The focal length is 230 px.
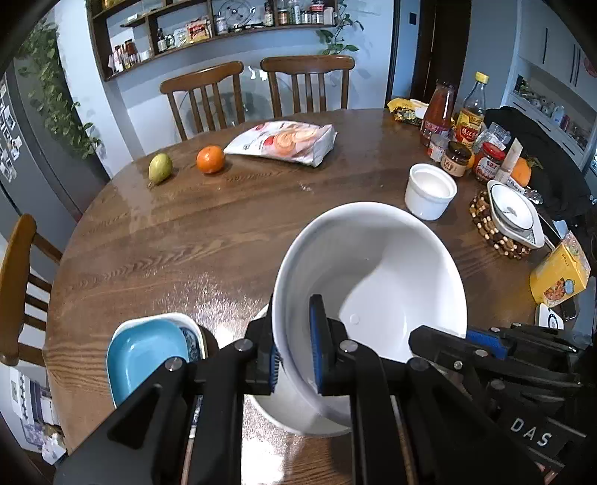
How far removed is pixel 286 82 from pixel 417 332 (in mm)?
1473

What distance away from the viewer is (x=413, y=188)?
0.31 m

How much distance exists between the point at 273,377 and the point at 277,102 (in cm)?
112.5

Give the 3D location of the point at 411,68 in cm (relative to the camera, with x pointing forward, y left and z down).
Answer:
(235.1, -165.4, -261.7)

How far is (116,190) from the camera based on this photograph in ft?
1.47

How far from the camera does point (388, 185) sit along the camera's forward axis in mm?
396

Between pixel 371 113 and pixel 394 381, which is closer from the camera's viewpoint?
pixel 394 381

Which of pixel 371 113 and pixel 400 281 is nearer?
pixel 400 281

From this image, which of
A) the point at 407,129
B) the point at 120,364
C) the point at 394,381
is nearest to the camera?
the point at 394,381

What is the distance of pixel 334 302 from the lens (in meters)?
0.14

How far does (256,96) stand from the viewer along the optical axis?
3.903ft

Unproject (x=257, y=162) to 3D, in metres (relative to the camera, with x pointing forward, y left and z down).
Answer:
(0.453, 0.089, -0.172)

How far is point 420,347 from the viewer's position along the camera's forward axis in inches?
4.27

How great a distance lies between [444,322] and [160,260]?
1.210ft

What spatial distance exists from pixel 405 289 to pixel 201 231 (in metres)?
0.31

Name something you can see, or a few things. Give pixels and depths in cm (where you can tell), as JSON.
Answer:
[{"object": "beaded trivet", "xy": [485, 231], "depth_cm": 31.3}, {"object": "pear", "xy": [159, 168], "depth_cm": 40.8}, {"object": "blue dish", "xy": [146, 354], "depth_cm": 21.3}, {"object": "snack bag", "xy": [284, 142], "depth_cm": 40.7}, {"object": "round wooden table", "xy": [231, 231], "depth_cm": 34.2}, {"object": "small white ramekin", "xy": [429, 190]}]

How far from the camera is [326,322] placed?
97 mm

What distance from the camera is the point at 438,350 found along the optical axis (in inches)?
3.70
